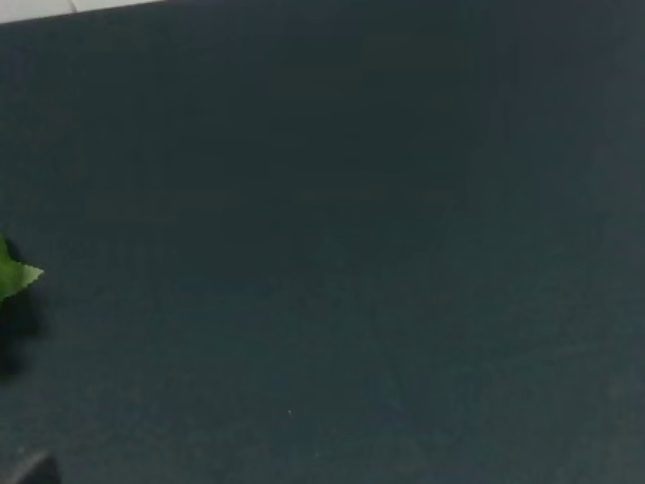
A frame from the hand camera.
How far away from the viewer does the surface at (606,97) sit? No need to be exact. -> Approx. 55 cm.
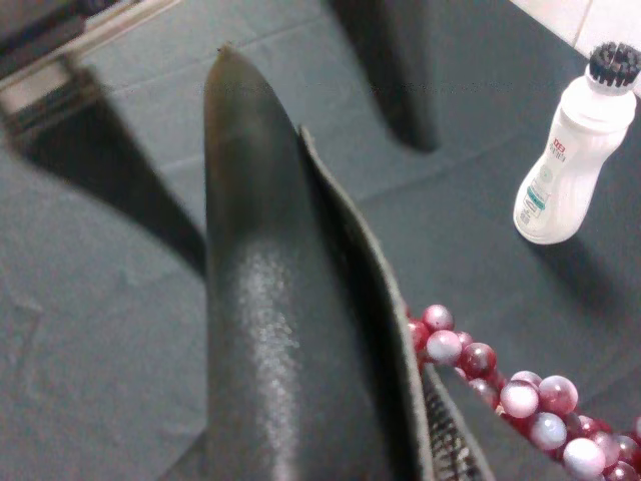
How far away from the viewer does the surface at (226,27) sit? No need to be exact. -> Approx. 57 cm.
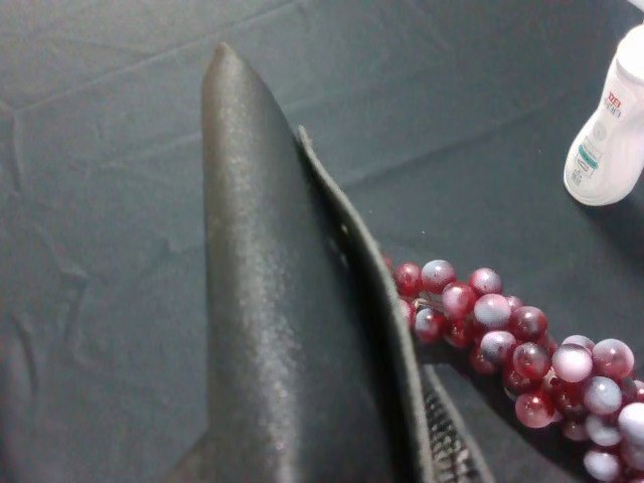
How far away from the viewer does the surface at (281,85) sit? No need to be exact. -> Approx. 49 cm.
